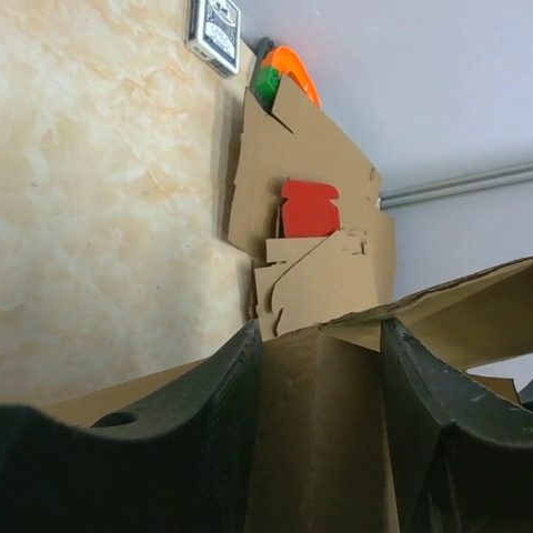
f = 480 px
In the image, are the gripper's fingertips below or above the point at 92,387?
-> Above.
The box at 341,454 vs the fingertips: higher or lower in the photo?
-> Lower.
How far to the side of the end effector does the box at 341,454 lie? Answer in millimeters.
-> Right 4 mm.
